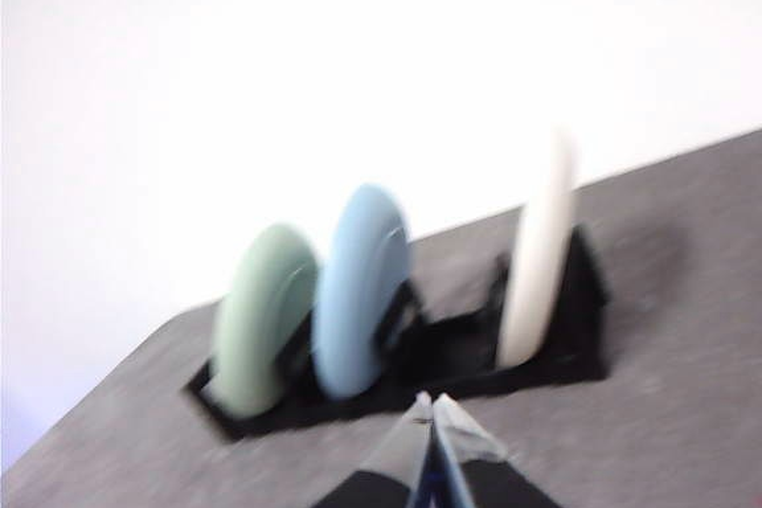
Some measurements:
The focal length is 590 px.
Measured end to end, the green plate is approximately 195 mm.
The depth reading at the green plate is 521 mm.
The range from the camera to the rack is 566 mm.
